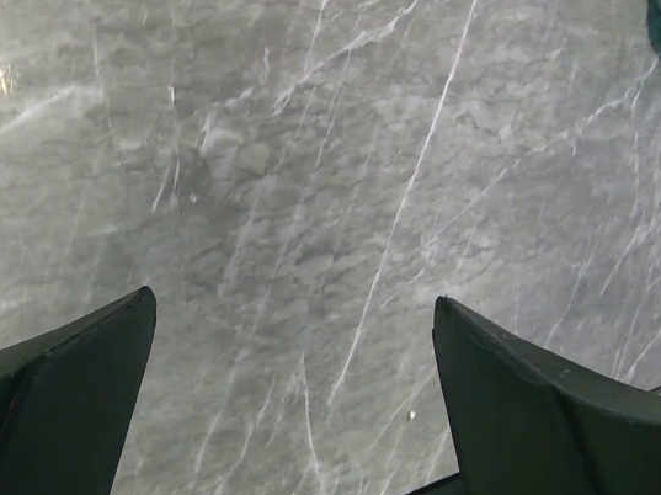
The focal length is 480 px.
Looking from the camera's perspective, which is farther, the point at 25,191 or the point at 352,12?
the point at 352,12

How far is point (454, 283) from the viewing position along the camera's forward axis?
0.38 m

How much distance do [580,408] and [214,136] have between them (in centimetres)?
23.4

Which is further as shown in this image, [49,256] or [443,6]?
[443,6]

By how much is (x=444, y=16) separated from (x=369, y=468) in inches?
13.14

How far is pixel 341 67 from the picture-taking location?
29.4cm

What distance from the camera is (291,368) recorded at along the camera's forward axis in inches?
12.57

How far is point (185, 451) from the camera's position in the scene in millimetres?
292

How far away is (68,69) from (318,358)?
0.23 metres

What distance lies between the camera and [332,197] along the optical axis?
1.014 feet

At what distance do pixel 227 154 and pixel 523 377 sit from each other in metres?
0.22

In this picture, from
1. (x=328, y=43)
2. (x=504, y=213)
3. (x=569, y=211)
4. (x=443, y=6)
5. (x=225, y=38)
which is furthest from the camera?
(x=569, y=211)

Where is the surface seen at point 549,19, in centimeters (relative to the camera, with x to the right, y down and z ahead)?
(16.8, -17.6, 37.4)

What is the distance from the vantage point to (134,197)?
249 millimetres

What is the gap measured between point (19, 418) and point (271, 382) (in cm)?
24.2

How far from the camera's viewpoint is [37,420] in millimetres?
84

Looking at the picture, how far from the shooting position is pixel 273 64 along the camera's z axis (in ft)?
0.90

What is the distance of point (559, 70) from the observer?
0.39m

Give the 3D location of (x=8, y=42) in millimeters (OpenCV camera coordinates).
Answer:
(-145, -92, 209)

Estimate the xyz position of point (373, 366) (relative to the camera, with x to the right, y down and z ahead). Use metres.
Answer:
(0.031, 0.087, 0.355)

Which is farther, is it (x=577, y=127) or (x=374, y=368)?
(x=577, y=127)

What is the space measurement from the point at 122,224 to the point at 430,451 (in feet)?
1.01

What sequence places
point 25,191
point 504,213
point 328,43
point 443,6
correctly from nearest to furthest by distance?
point 25,191, point 328,43, point 443,6, point 504,213
